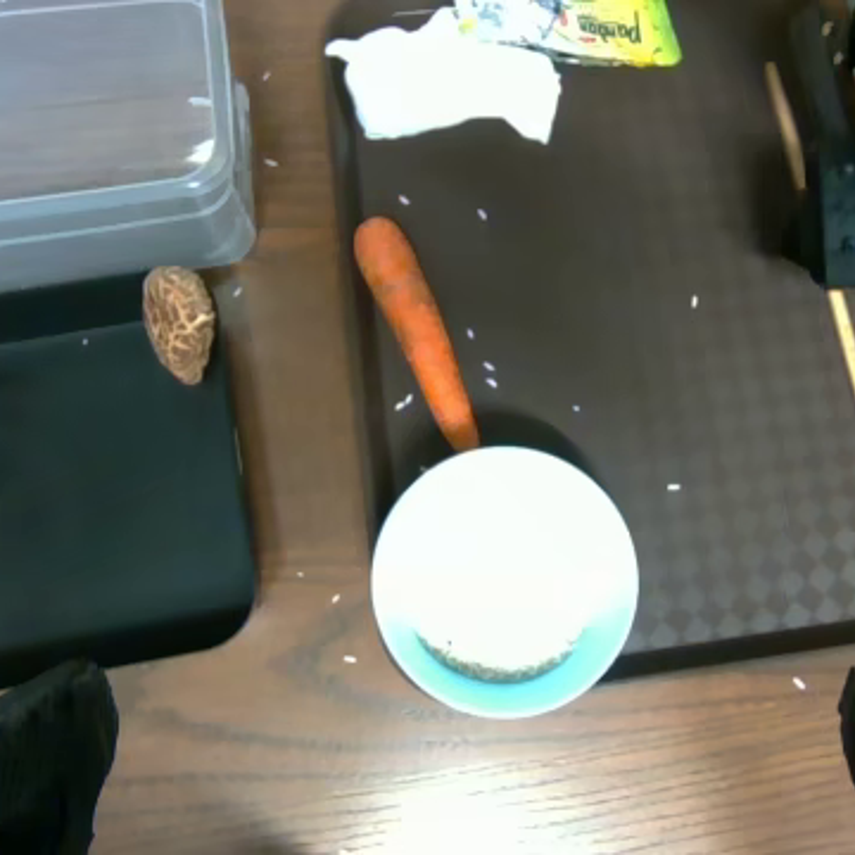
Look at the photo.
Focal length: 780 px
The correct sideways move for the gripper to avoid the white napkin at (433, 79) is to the right.
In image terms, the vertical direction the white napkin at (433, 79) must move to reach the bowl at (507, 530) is down.
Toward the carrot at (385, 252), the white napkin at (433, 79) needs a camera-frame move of 22mm to the left, 106mm down and 36mm back.
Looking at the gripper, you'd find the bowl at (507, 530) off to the right in this shot.
